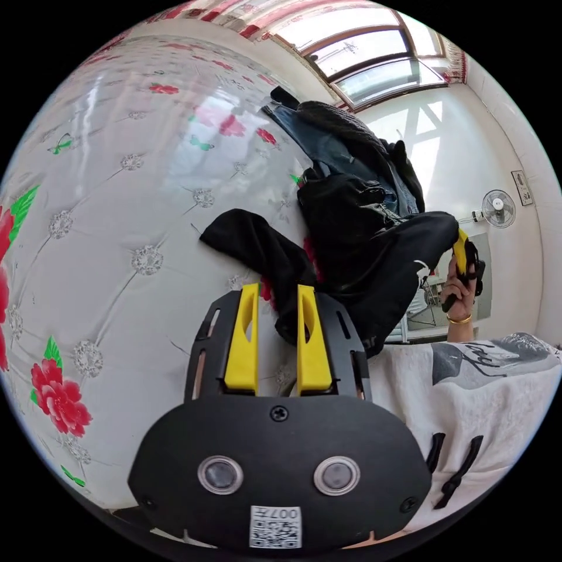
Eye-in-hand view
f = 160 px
**What's the camera depth reading for the spot at pixel <324, 358>? I need it in millimeters.**
around 70 mm

**i need the depth for the spot at pixel <267, 390>
I need it in millimeters.**
around 194 mm

**Distance to the spot at pixel <188, 155> exceeds distance to the spot at pixel <319, 346> by how much? I need it in millimeters.**
around 100 mm

**Now determine: the spot at pixel <262, 366> or the spot at pixel <155, 336>, which is farther from the camera?**
the spot at pixel <262, 366>

